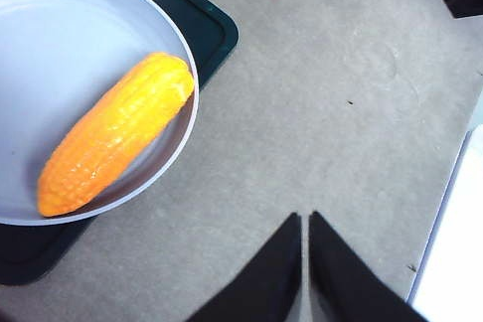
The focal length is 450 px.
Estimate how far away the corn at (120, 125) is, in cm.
29.6
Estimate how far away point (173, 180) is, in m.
0.358
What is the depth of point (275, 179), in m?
0.392
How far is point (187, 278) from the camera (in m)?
0.335
